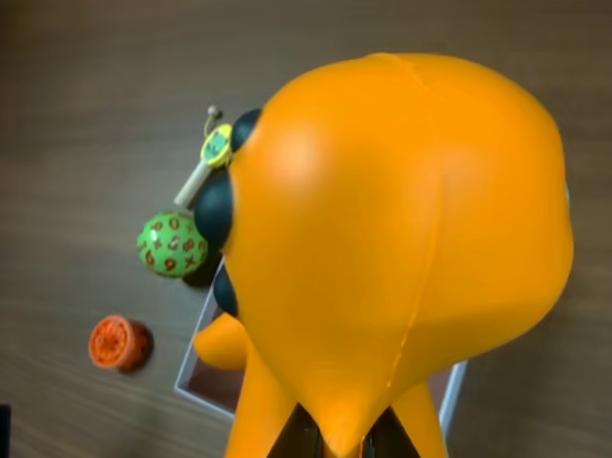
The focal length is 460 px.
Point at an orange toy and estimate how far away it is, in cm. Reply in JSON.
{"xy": [398, 242], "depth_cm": 6.9}
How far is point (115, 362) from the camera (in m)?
0.434
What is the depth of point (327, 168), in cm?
7.0
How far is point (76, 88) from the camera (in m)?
0.613
